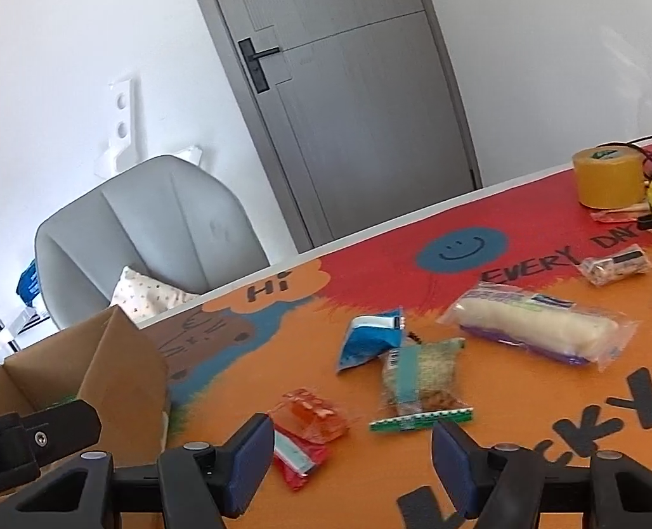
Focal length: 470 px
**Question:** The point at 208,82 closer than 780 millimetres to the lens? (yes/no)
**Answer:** No.

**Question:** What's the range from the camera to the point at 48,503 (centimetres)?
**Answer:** 6.9

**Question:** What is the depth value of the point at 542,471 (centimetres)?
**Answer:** 7.8

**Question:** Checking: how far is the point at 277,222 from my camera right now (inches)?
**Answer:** 79.9

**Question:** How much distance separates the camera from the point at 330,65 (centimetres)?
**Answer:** 179.5

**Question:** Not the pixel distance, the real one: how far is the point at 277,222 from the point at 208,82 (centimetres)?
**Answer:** 66.7

